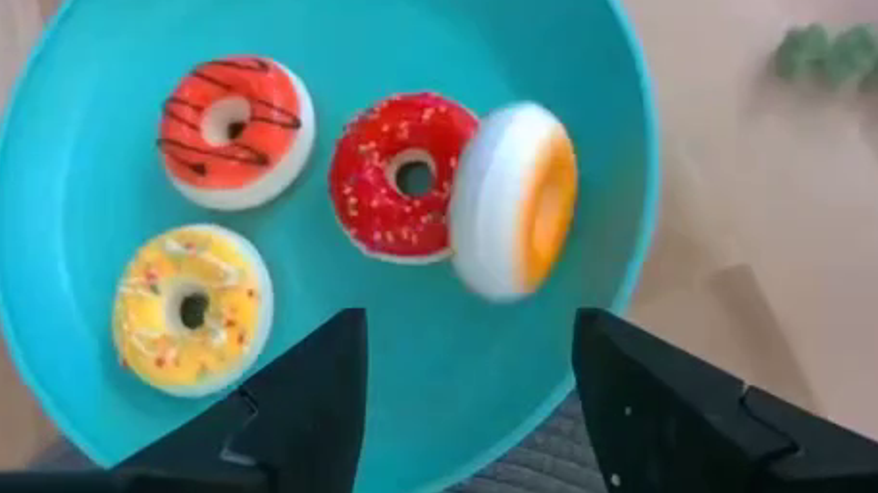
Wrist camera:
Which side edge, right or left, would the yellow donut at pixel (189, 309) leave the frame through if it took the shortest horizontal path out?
Left.
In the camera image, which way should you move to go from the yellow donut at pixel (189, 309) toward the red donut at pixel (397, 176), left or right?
Right.
